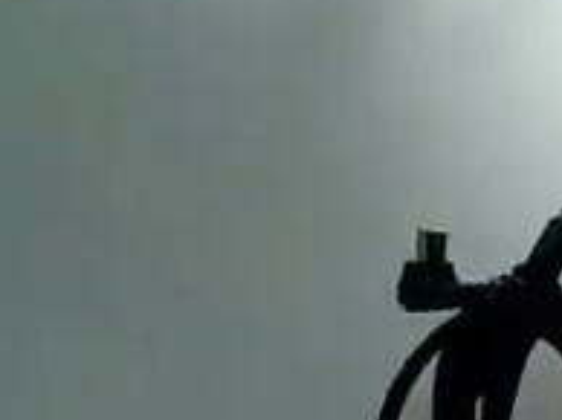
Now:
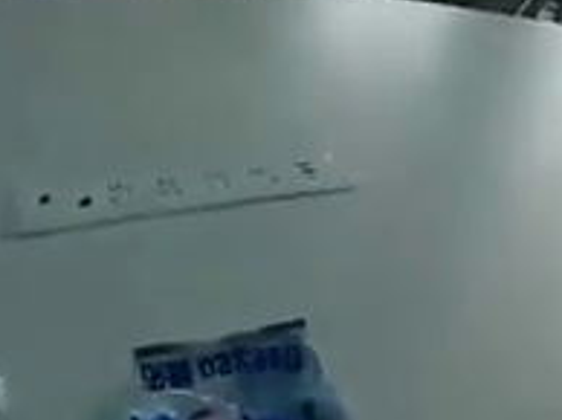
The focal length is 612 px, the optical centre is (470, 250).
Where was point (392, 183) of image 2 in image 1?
out of view
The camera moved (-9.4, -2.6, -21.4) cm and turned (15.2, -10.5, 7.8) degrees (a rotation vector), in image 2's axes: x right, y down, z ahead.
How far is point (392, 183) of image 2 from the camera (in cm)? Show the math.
In image 1: out of view, so can't triangulate
Depth ≈ 54.8 cm
